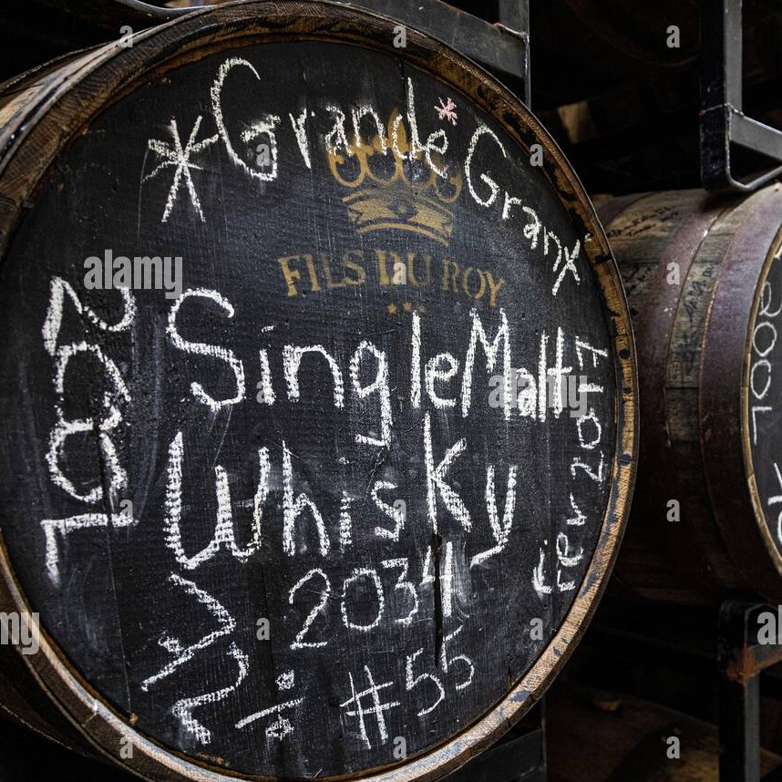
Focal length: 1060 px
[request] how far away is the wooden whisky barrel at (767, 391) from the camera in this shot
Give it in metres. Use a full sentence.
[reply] The depth of the wooden whisky barrel at (767, 391) is 1.41 m.
